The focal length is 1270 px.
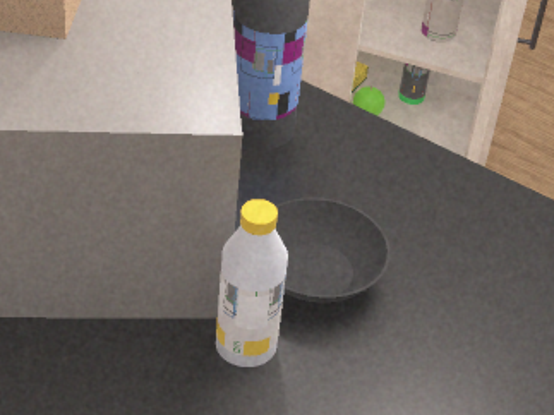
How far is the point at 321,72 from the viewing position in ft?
8.407

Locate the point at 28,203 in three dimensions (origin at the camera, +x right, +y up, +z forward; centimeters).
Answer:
(-20.8, 0.4, 106.9)

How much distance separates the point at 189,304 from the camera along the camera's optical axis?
1.167 metres

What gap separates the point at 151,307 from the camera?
116.6 centimetres

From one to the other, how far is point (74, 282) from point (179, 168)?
0.532 feet

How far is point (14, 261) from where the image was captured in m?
1.114

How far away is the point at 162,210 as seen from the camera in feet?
3.558

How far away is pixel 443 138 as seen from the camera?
2.664 metres

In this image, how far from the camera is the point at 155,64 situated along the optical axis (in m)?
1.096

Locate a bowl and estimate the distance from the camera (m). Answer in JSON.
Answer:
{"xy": [330, 249], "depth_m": 1.256}

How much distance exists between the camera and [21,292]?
1.141 meters

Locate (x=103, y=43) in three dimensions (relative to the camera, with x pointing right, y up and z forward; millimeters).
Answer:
(-151, 143, 1112)

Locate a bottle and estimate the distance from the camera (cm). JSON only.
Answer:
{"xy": [271, 21], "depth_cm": 125.5}
